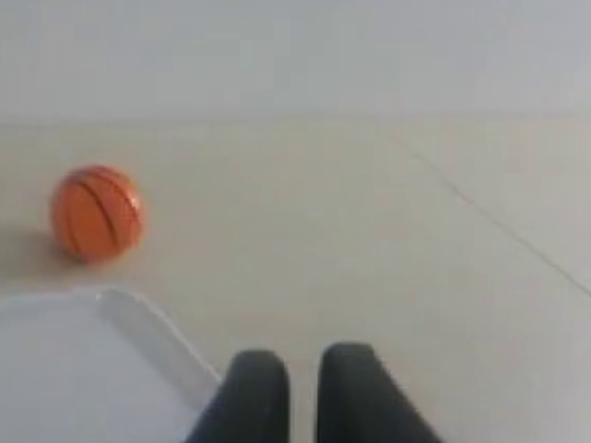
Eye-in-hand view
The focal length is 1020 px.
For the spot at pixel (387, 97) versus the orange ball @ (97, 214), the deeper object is the spot at pixel (387, 97).
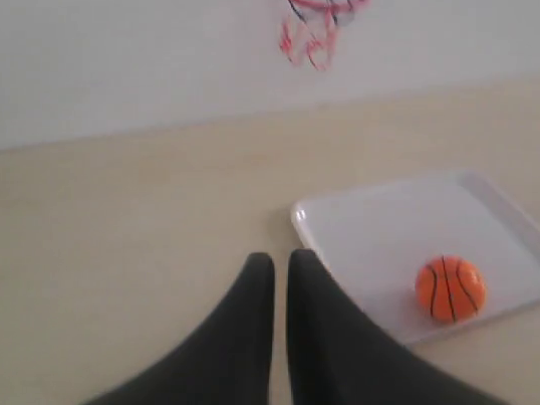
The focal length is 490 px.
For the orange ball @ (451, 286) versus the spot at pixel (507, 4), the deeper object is the spot at pixel (507, 4).
